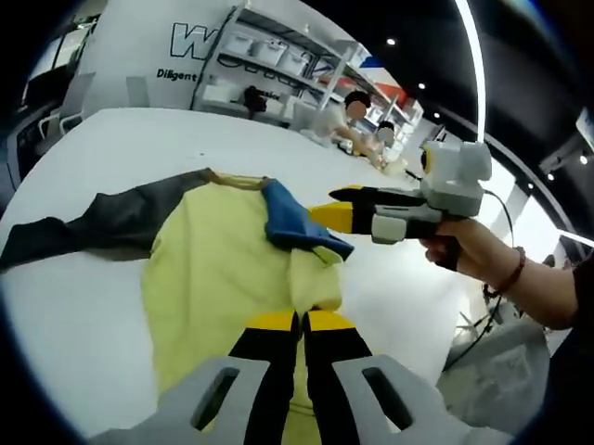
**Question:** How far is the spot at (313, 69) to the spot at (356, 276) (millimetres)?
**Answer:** 3223 mm

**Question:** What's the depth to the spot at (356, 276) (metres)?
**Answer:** 0.273 m

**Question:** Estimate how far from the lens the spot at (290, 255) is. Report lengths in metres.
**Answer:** 0.241 m

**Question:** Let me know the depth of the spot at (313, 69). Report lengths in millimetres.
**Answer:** 2377 mm

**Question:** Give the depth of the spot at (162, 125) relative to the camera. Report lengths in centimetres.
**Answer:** 45.5 cm

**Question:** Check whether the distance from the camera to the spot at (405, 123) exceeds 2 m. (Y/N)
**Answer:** Y

